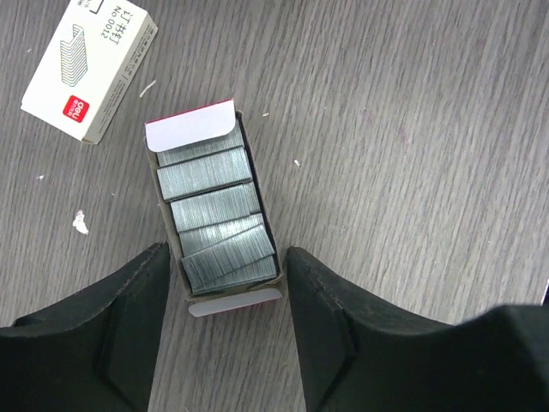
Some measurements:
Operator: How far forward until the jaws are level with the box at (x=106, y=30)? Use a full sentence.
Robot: The forward offset of the box at (x=106, y=30) from the gripper's fingertips along the approach axis is 0.060m.
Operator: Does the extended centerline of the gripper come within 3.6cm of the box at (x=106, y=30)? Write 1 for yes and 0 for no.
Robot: 0
